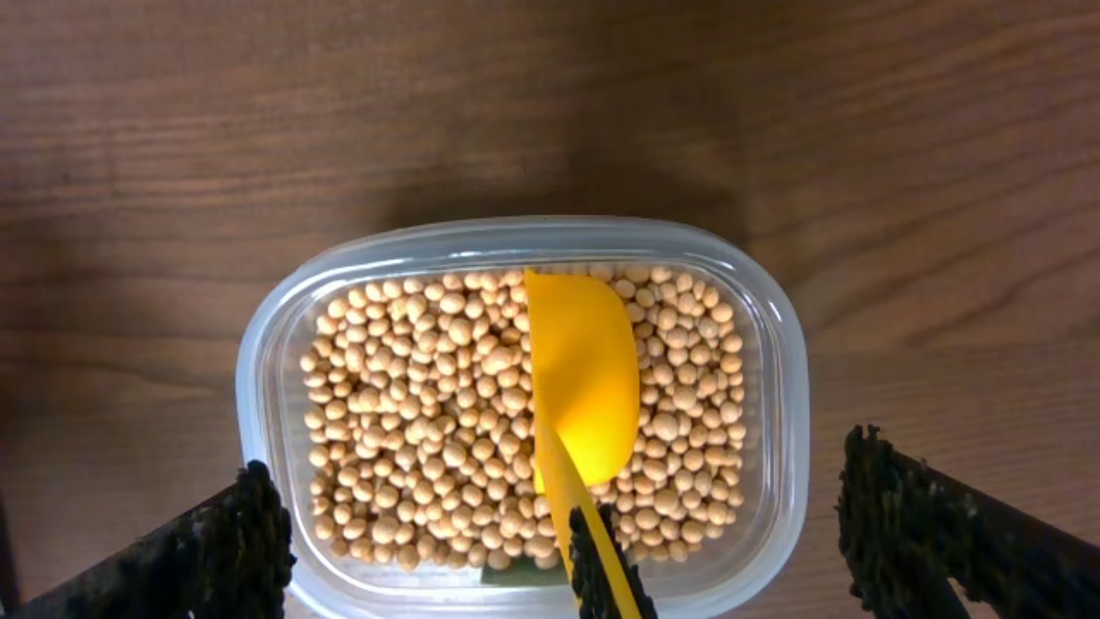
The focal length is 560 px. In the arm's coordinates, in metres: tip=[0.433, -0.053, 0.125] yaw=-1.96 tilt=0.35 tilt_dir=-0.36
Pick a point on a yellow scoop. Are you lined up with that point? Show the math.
Yellow scoop: at (581, 334)
Spot straight below the gripper: (546, 431)
Error right in the image: about 0.009 m
Error up in the image: about 0.023 m
Image right, in the arm's axes = (cos(yaw), sin(yaw)) = (cos(-1.96), sin(-1.96)) = (-0.379, -0.925)
Image up, in the arm's axes = (-sin(yaw), cos(yaw)) = (0.925, -0.379)
Move = error right * image right + error up * image up = 0.009 * (-0.379, -0.925) + 0.023 * (0.925, -0.379) = (0.018, -0.017) m
Target = tip + move = (0.433, -0.053) + (0.018, -0.017) = (0.451, -0.070) m
Distance to move = sqrt(0.018^2 + (-0.017)^2) = 0.025 m
Lined up (within 0.02 m)? 0.025 >= 0.02, so no
